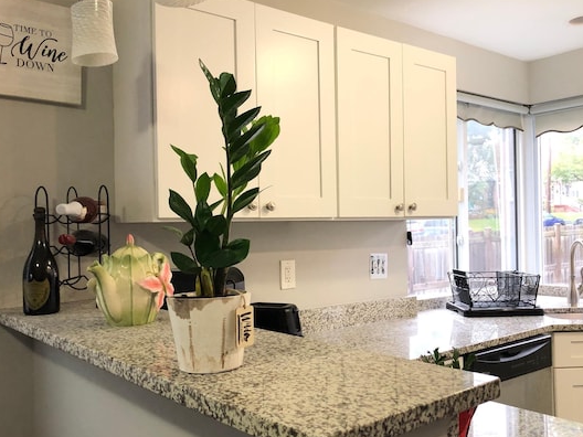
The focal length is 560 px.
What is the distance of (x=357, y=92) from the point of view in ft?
7.55

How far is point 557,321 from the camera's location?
2657 millimetres

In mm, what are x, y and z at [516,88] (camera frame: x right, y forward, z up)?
(1460, 3653, 842)

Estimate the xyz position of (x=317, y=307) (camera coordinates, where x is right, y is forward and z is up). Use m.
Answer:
(0.12, 2.55, -0.40)

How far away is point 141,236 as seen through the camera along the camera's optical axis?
6.77 feet

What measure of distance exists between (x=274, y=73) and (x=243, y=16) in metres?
0.22

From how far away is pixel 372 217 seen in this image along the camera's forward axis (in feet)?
7.72

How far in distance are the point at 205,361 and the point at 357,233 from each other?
6.22 feet

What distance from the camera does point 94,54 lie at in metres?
1.63

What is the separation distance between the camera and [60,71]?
193cm

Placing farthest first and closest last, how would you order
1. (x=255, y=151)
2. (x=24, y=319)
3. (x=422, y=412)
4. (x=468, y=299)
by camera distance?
1. (x=468, y=299)
2. (x=24, y=319)
3. (x=255, y=151)
4. (x=422, y=412)

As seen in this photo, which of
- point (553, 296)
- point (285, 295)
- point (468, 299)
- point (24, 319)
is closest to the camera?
point (24, 319)

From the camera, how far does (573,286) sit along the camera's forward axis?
3045 mm

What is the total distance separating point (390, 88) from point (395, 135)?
0.20 m

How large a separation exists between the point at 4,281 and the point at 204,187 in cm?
120

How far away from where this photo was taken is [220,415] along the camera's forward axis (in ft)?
2.60

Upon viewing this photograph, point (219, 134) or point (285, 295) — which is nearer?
point (219, 134)

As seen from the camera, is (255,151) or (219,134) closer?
(255,151)

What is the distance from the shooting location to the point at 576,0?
272 centimetres

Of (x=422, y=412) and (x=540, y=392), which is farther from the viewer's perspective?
(x=540, y=392)

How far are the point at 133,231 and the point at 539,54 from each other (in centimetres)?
285

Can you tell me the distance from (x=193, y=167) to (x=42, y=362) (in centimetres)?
118

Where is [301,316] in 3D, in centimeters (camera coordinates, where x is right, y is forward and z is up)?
(5, 245, -43)
